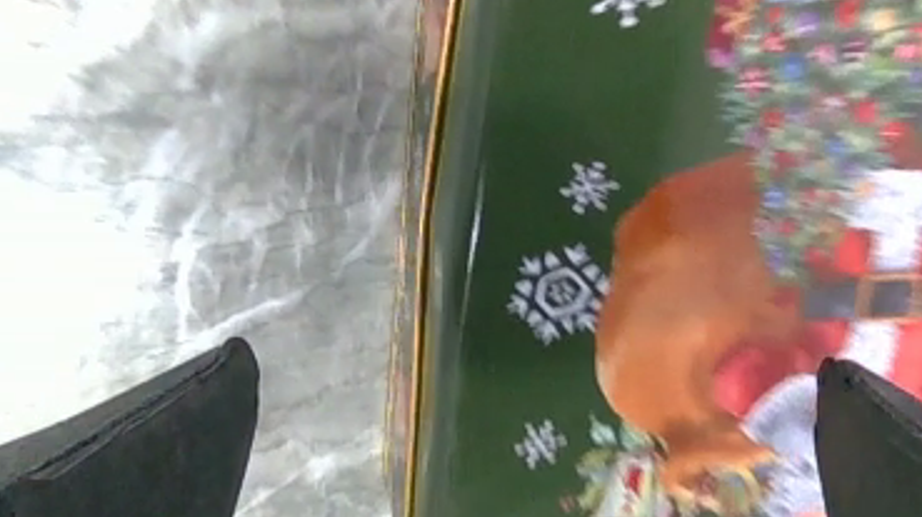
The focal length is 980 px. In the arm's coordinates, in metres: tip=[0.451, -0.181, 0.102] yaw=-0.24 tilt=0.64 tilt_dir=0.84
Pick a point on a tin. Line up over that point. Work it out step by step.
Tin: pixel (788, 88)
Spot straight below the gripper: (495, 321)
Gap right in the image ≈ 0.051 m
Gap up in the image ≈ 0.039 m
Image right, in the arm's axes = (cos(yaw), sin(yaw)) = (cos(-0.24), sin(-0.24)) = (0.971, -0.238)
Image up, in the arm's axes = (-sin(yaw), cos(yaw)) = (0.238, 0.971)
Move = gap right · image right + gap up · image up = 0.051 · (0.971, -0.238) + 0.039 · (0.238, 0.971) = (0.059, 0.026) m
New position = tip + move = (0.451, -0.181) + (0.059, 0.026) = (0.510, -0.155) m
Length of the move = √(0.059² + 0.026²) = 0.064 m
Lined up before moving (within 0.02 m)? 0.064 ≥ 0.02, so no
